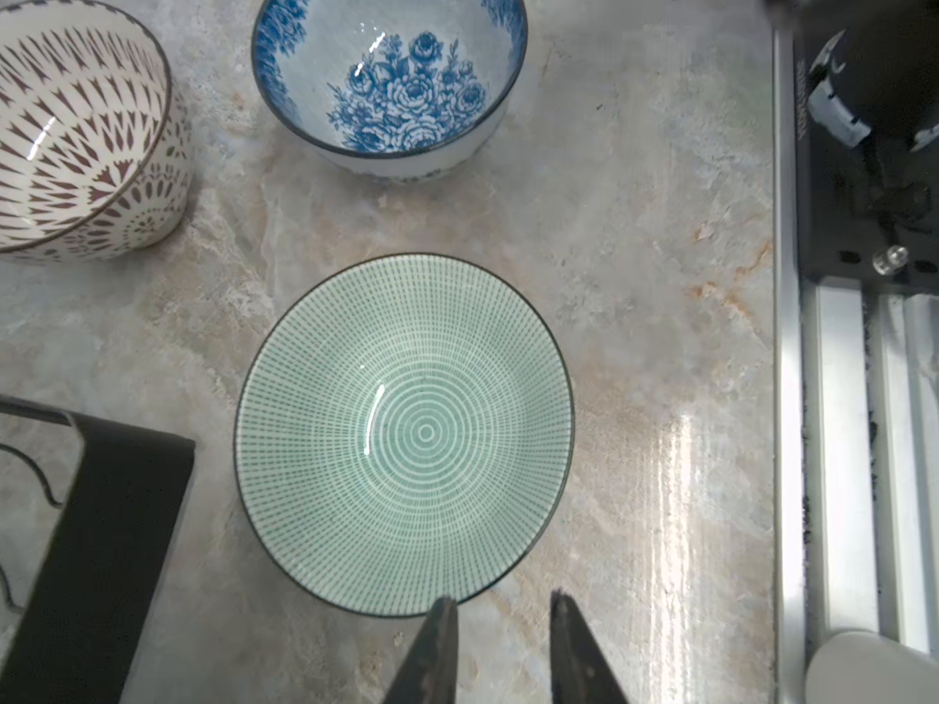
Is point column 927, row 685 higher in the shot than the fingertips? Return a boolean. False
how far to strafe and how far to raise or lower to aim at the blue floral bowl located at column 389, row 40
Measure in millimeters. 60 to the left, 123 up
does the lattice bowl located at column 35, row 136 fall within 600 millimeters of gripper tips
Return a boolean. True
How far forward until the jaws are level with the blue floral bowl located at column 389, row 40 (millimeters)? 214
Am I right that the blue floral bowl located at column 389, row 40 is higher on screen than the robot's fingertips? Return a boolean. True
